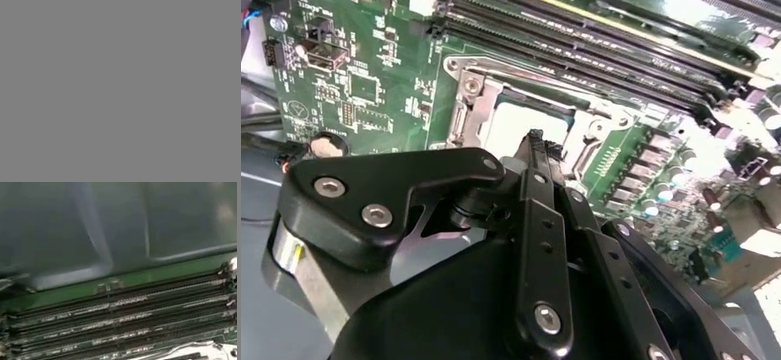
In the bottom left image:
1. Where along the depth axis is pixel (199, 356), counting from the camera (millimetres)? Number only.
191
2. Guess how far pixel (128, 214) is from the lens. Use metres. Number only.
0.153
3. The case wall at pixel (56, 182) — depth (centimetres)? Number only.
12.6
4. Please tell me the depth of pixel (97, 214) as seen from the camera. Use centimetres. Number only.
15.0
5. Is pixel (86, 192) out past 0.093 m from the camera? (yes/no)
yes
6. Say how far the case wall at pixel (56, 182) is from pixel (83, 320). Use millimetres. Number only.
101
